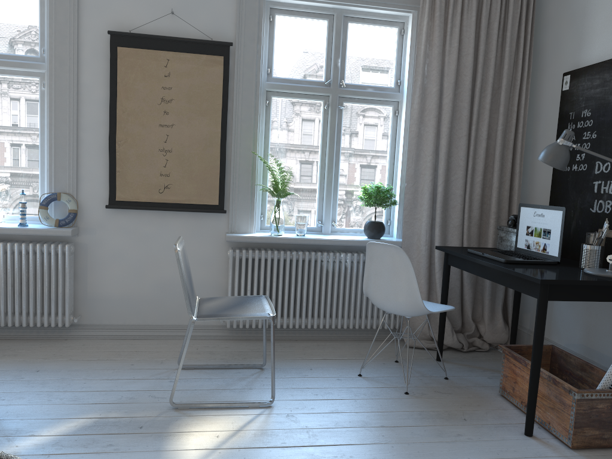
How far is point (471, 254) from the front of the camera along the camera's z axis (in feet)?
10.3

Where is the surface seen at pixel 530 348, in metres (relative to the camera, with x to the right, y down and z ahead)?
(1.26, 0.61, 2.98)

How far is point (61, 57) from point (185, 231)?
53.3 inches

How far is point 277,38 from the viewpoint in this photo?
372 cm

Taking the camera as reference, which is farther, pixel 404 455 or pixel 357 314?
pixel 357 314

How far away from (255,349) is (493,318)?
1668 mm

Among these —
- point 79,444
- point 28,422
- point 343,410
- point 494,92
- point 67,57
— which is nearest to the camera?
point 79,444

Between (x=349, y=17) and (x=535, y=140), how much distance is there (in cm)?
158

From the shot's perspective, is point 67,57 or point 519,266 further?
point 67,57

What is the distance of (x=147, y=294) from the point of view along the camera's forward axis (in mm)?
3652

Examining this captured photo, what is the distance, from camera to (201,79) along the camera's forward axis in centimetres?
351

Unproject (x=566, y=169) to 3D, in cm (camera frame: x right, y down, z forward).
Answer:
(163, -44, 331)

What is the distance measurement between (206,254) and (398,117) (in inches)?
67.3

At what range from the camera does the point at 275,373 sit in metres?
3.12

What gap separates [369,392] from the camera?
2917mm

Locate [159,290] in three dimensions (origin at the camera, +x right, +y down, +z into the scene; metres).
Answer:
(-1.01, 0.36, 3.66)

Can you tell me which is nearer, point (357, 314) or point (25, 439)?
point (25, 439)

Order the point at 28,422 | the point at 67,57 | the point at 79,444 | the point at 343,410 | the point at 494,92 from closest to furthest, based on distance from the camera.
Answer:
1. the point at 79,444
2. the point at 28,422
3. the point at 343,410
4. the point at 67,57
5. the point at 494,92

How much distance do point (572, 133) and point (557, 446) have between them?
1.52 metres

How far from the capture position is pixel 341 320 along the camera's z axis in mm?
3793

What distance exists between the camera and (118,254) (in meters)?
3.59

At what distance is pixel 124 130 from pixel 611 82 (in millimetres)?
2945

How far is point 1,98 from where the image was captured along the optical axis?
3.47m
